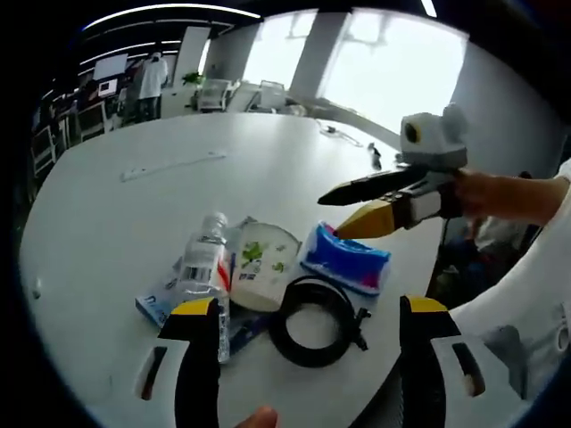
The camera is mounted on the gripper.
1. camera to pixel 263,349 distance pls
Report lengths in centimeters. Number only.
16.7
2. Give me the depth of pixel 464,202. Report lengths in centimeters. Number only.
15.9
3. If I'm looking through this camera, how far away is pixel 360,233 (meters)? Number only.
0.143
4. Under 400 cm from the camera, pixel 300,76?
Yes
